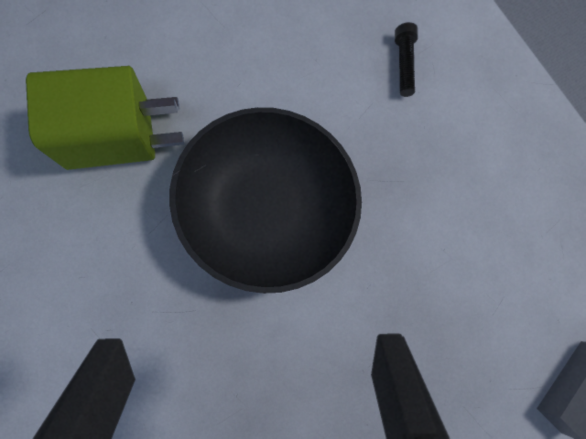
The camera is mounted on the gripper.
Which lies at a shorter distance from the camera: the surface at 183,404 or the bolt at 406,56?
The surface at 183,404
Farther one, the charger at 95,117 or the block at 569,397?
The block
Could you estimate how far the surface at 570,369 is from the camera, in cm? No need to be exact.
22 cm
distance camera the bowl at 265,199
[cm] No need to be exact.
22 cm
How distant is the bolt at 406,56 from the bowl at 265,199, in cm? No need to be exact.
14 cm
